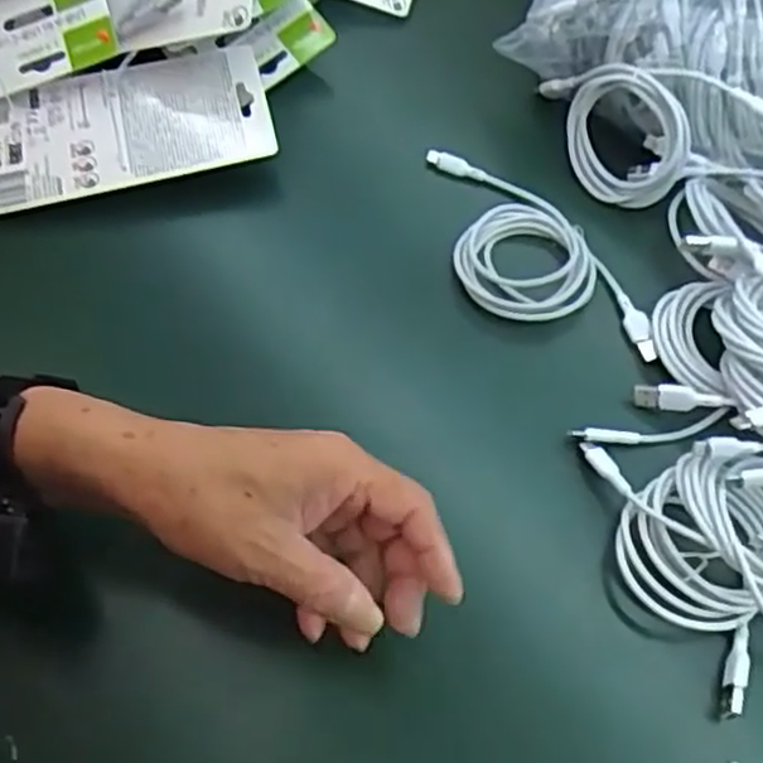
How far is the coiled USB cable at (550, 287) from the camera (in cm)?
55.9
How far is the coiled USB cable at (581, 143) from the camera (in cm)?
58.6
